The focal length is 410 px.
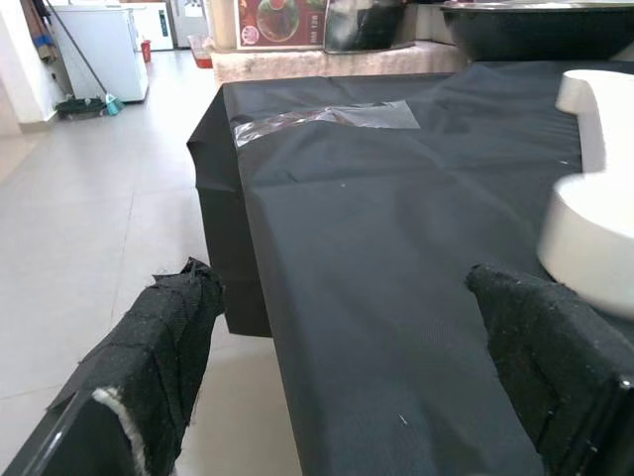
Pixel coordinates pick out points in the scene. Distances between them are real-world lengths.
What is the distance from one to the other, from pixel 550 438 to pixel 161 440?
69 mm

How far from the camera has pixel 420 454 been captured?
0.381 feet

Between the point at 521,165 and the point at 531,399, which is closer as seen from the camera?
the point at 531,399

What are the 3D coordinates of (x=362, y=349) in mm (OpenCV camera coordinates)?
(15, 41, 151)

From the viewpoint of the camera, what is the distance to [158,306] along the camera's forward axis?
0.250 feet

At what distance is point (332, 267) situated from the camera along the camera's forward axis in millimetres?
191

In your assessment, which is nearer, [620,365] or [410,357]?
[620,365]

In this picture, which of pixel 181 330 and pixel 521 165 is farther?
pixel 521 165

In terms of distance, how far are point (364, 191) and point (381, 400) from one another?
146 millimetres

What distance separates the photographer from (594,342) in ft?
0.21

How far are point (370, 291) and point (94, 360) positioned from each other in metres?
0.13

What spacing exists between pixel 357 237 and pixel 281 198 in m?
0.06

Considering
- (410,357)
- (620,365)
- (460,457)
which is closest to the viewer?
(620,365)

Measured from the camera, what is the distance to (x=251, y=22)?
0.81 meters

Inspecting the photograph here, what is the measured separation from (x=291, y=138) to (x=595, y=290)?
236 millimetres

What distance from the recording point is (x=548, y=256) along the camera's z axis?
19.3 centimetres

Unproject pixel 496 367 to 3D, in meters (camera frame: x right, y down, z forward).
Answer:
(0.041, 0.029, 0.093)

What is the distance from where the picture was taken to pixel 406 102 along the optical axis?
425 mm

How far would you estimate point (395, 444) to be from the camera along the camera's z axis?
120mm

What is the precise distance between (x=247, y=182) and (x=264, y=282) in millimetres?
105

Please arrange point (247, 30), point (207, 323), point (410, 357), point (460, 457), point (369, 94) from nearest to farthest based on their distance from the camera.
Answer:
point (207, 323) → point (460, 457) → point (410, 357) → point (369, 94) → point (247, 30)

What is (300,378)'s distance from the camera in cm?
14.3

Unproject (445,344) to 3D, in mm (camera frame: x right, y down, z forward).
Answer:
(46, 39, 150)
